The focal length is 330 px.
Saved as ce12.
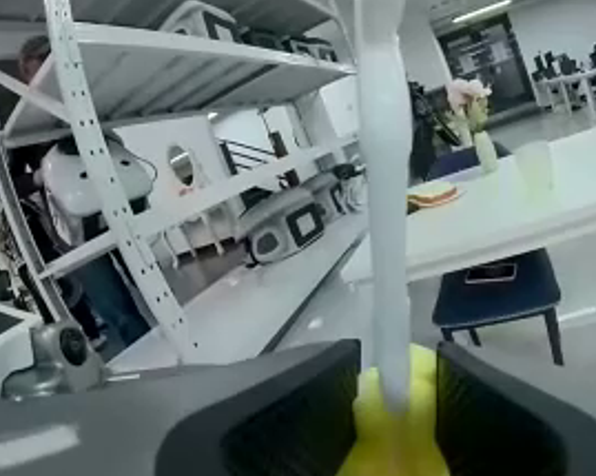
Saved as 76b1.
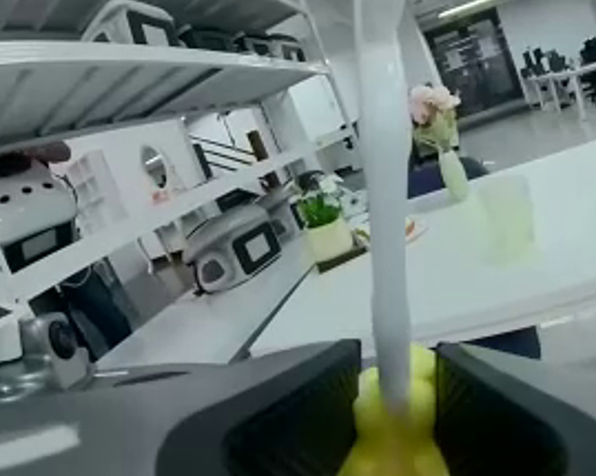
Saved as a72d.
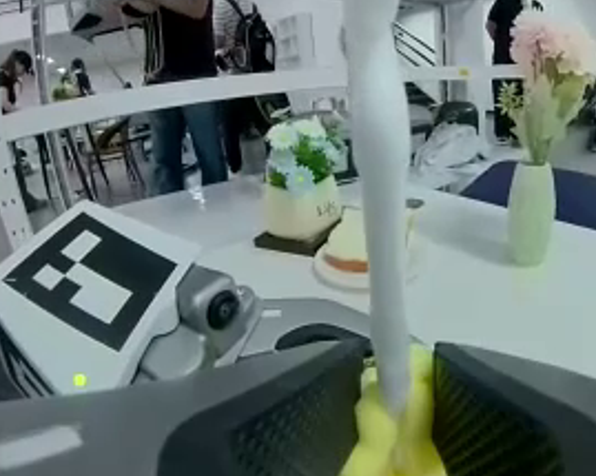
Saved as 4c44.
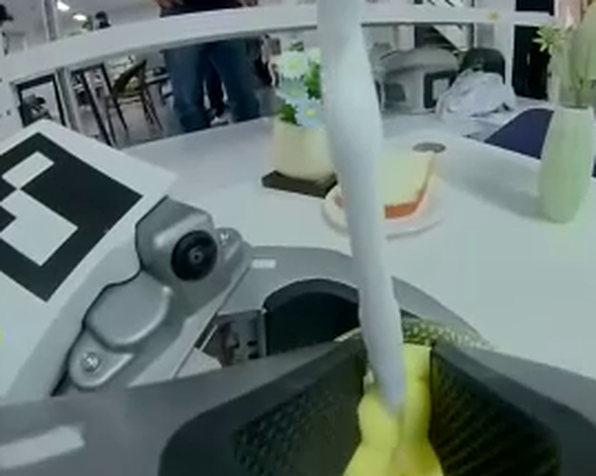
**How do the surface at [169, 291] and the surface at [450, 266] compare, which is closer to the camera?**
The surface at [169, 291].

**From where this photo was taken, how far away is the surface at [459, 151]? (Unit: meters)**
0.5m.

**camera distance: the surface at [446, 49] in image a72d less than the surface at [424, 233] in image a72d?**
No.

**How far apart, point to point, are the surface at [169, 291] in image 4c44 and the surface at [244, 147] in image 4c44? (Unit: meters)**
1.0m.

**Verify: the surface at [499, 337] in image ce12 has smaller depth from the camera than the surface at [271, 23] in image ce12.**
Yes.

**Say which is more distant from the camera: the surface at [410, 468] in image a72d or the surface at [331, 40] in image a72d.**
The surface at [331, 40] in image a72d.

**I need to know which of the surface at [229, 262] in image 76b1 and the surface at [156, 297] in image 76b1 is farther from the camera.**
The surface at [156, 297] in image 76b1.

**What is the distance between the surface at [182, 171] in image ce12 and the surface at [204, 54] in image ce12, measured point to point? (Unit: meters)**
3.9m.

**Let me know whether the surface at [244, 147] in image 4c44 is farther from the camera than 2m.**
No.

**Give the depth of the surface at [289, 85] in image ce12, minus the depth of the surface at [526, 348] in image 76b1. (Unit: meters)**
1.2m.

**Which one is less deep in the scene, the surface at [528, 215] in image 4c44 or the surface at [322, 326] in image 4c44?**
The surface at [322, 326] in image 4c44.

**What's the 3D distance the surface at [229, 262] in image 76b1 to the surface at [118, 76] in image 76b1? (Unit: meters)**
0.7m.

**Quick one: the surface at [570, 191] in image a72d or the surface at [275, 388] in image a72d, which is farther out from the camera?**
The surface at [570, 191] in image a72d.

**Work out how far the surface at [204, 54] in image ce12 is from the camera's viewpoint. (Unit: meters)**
0.9m.

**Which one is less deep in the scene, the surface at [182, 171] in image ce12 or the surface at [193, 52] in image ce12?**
The surface at [193, 52] in image ce12.

